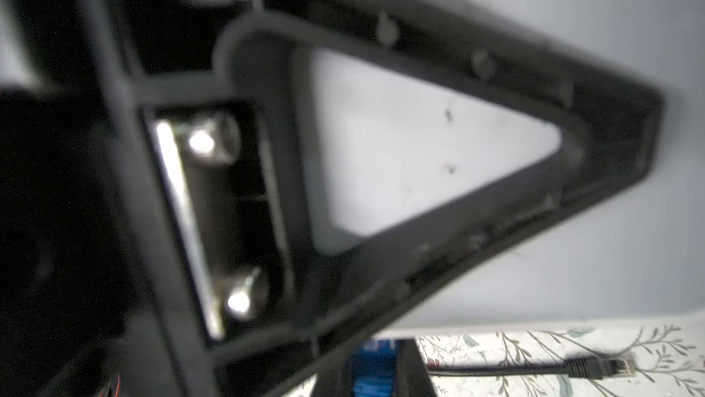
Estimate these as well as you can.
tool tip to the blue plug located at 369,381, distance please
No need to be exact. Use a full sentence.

The gap from the gripper tips to the blue plug located at 369,381 is around 1 inch.

